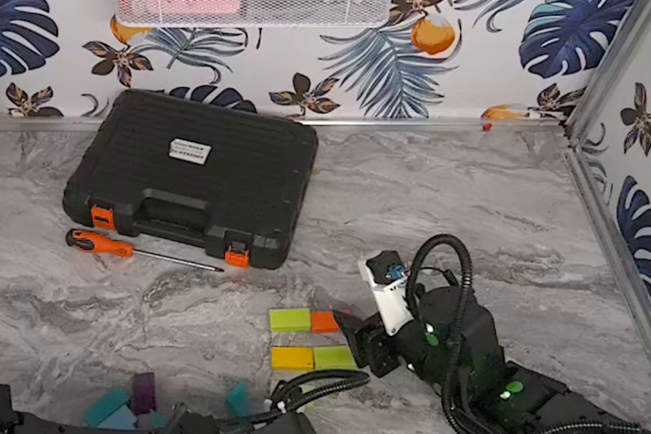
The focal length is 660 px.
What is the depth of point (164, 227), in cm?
107.8
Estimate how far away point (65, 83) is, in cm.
122.6
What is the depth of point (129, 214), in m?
1.029
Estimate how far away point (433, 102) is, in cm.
126.8
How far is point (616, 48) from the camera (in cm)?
110.6
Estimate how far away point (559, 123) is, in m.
1.276
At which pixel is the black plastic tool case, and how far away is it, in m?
(228, 182), 1.043 m
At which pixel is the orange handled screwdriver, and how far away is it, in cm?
(78, 240), 104.4 cm
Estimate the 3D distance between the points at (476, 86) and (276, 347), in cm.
63.7
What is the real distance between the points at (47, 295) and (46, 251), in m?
0.085
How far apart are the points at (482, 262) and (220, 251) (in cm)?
42.2
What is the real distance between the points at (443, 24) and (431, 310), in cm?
63.1
